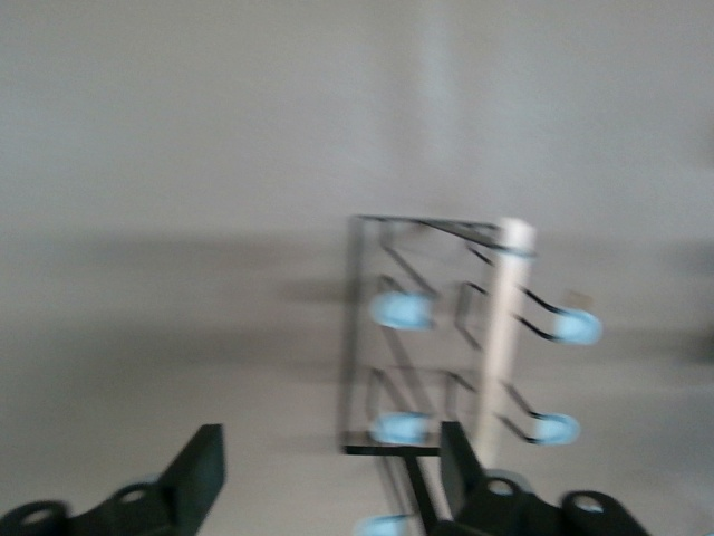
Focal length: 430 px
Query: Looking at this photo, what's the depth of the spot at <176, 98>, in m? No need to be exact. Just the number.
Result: 0.35
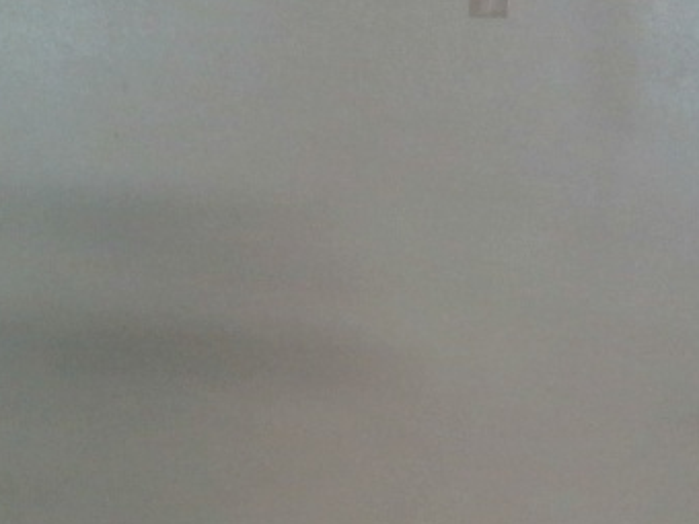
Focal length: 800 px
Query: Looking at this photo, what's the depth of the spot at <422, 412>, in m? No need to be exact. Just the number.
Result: 0.54
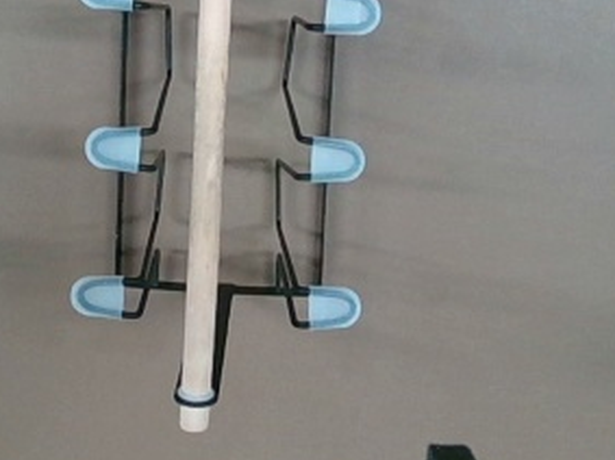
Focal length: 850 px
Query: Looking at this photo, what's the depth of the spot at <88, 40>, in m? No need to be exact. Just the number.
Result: 0.50
